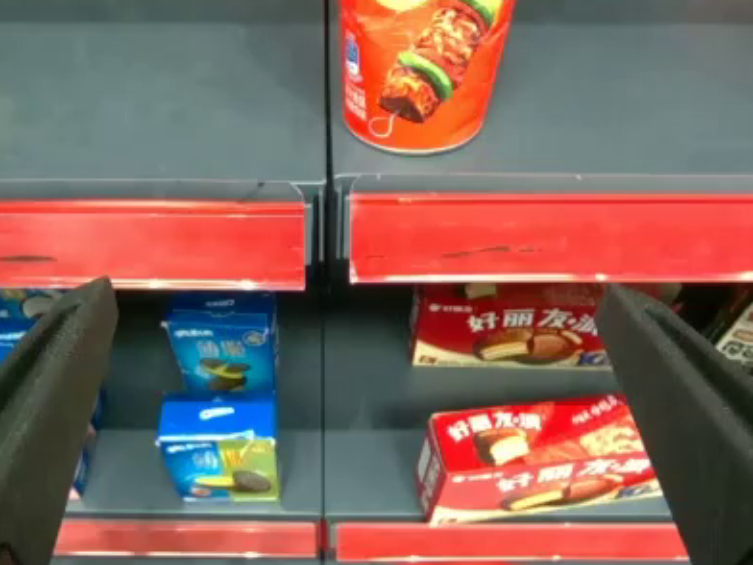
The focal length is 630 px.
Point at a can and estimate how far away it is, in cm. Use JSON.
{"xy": [423, 22], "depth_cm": 27.3}
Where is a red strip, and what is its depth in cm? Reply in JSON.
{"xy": [367, 540], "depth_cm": 58.8}
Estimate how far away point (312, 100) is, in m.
0.347
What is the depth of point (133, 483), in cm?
58.3
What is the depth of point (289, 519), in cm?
58.2
